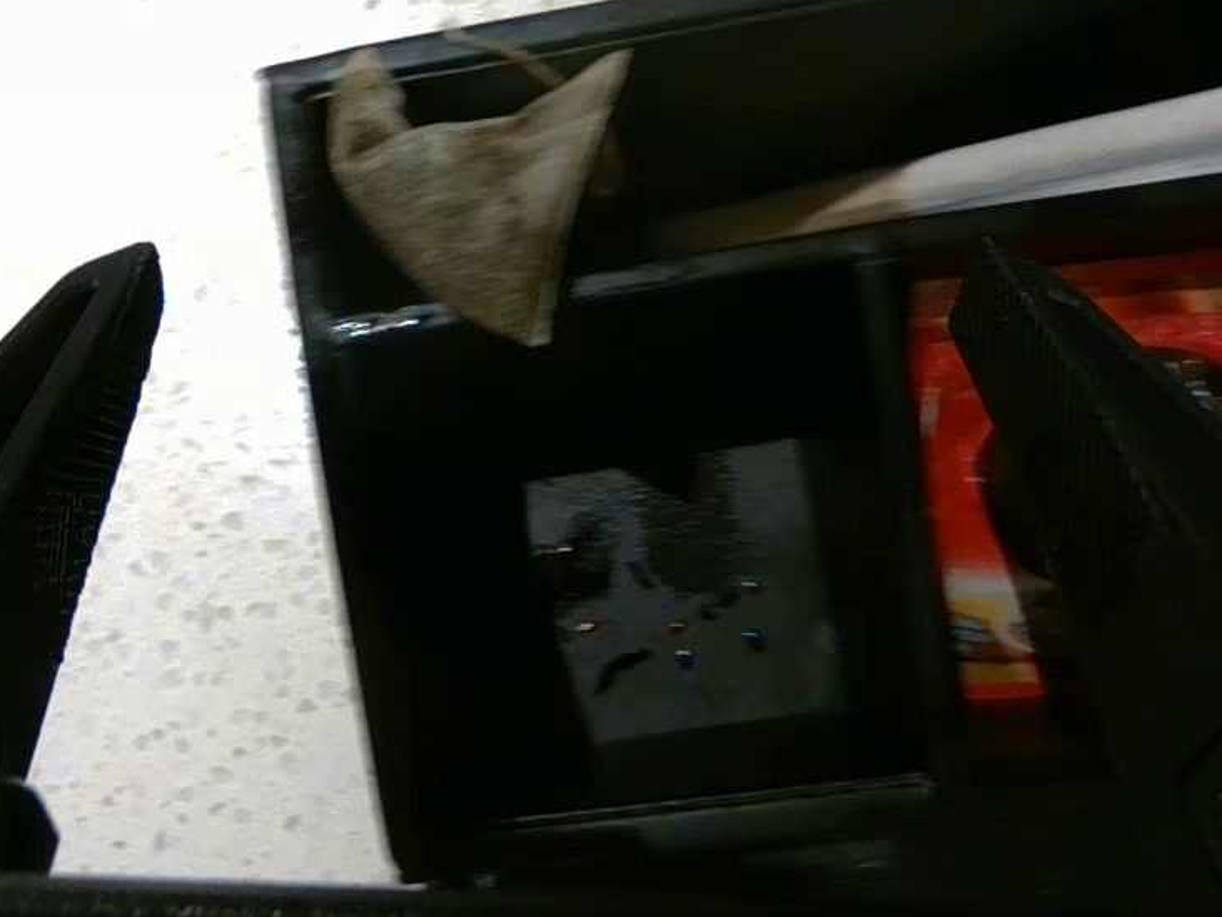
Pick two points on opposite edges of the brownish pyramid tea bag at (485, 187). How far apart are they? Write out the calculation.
Real span ≈ 3.4 cm
Endpoints: (331, 170), (583, 198)
Span in pixels = sqrt((583 - 331)^2 + (198 - 170)^2) = 254 px
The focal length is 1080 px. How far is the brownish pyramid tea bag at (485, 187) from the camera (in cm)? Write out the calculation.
Depth = focal length * real span / span in pixels = 1080 * 3.4 / 254 = 14.5 cm
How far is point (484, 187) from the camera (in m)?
0.139
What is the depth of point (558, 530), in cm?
21.2
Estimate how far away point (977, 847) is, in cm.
14.5
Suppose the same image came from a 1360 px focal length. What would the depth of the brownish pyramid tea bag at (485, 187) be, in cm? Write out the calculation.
Depth = focal length * real span / span in pixels = 1360 * 3.4 / 254 = 18.2 cm
